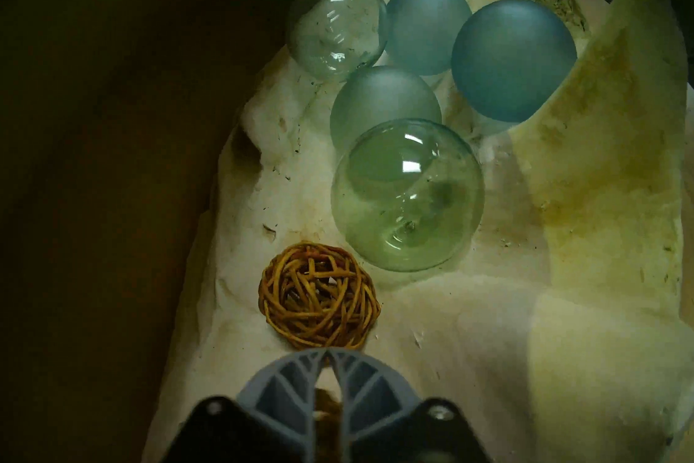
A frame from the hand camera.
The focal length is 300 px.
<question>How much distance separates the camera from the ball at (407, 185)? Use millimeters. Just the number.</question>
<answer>182</answer>
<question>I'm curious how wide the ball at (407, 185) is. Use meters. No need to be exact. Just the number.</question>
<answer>0.10</answer>
